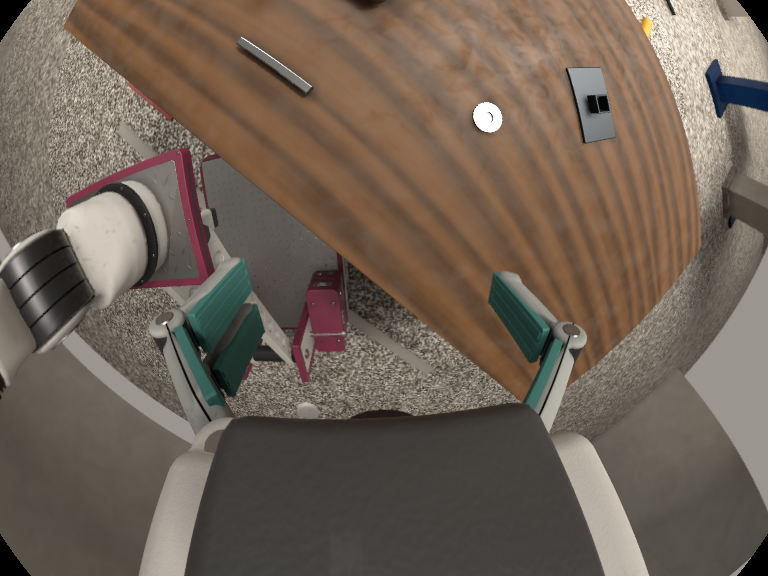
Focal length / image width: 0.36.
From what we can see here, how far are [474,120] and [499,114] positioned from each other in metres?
0.037

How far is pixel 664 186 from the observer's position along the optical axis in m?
0.323

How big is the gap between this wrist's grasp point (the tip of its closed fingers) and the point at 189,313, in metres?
0.083

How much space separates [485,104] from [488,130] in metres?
0.035

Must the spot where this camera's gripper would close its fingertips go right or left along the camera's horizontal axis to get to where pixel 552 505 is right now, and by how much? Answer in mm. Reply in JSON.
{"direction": "right", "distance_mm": 18}

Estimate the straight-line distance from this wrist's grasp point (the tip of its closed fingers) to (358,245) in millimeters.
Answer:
247

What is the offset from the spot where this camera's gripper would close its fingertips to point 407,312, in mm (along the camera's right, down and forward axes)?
(132, 130, 1339)

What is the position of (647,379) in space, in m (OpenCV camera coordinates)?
(3.528, 1.225, 2.319)

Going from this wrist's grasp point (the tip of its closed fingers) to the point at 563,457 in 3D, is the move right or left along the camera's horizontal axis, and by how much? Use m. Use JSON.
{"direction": "right", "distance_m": 0.036}

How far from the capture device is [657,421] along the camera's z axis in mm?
2261

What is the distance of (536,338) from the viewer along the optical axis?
0.094 metres

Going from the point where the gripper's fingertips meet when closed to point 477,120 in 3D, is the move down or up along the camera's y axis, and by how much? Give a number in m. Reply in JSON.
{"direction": "up", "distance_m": 0.211}

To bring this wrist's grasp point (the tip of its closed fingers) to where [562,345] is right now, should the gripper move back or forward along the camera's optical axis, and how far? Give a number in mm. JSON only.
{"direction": "back", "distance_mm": 49}

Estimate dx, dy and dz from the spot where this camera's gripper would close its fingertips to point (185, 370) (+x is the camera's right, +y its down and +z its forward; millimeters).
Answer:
(-46, 19, -77)

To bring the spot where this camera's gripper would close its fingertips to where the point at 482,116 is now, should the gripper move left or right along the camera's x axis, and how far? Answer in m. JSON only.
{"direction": "right", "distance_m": 0.131}

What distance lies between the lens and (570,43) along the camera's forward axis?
21.8cm

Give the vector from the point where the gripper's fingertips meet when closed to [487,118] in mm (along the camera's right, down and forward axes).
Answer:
(138, -220, 156)

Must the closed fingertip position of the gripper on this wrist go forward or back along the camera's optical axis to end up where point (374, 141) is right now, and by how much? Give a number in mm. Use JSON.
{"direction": "forward", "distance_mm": 170}

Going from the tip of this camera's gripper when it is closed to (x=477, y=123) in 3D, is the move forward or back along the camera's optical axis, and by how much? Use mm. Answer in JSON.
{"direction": "forward", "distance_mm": 155}

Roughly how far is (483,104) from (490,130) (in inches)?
1.40
